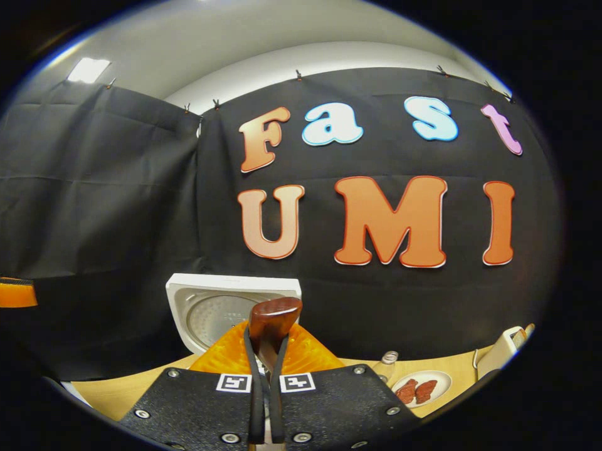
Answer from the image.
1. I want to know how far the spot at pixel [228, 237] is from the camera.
856 mm
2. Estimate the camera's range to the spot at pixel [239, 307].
277 mm
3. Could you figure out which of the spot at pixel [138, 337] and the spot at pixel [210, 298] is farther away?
the spot at pixel [138, 337]
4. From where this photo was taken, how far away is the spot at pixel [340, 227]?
636 mm
